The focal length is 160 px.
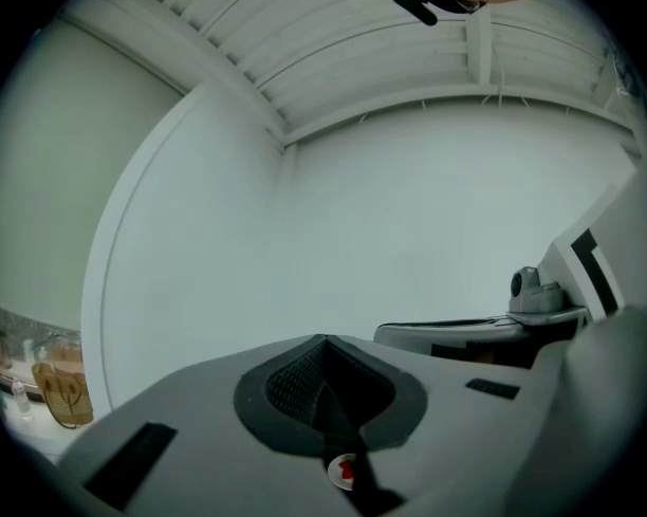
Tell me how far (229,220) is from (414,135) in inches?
59.93

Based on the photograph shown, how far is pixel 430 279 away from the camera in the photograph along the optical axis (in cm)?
74.3

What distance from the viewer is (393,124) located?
1.09m

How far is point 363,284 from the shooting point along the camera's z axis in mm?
885

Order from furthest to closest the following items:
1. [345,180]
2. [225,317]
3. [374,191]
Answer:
[345,180] > [374,191] > [225,317]

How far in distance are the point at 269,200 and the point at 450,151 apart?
57.94 inches

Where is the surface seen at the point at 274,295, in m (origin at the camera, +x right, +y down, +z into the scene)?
(-0.358, 0.271, 1.119)

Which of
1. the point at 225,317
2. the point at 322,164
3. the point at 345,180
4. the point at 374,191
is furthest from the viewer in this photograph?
the point at 322,164

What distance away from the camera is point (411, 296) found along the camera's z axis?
0.76m

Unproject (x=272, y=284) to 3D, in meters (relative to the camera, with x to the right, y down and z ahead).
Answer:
(-0.382, 0.198, 1.151)

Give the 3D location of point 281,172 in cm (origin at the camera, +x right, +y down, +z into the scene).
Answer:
(-40.1, -82.6, 140.2)

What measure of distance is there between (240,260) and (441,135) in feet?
5.78

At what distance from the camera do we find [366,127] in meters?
1.20

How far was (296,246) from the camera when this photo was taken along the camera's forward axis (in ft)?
3.77

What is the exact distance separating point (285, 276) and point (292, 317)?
0.957 feet

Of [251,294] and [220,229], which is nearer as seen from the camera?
[220,229]

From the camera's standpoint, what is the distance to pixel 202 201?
2.582ft

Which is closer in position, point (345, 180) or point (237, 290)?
point (237, 290)

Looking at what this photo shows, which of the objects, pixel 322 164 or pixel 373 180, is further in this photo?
pixel 322 164

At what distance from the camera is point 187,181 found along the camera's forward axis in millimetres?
700

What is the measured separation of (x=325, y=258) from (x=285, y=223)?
0.48 m

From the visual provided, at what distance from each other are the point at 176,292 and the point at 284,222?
0.89 m

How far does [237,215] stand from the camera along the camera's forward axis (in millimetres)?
1007
